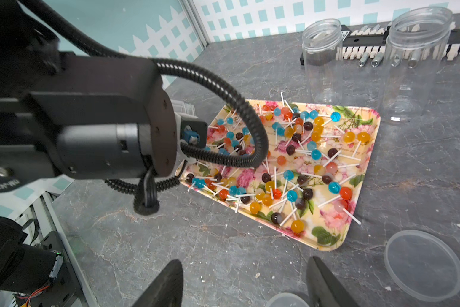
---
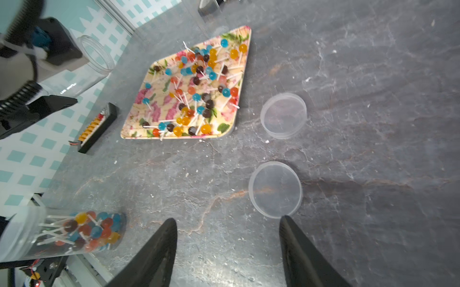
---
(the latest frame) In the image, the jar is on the left.
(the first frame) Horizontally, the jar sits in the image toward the right.
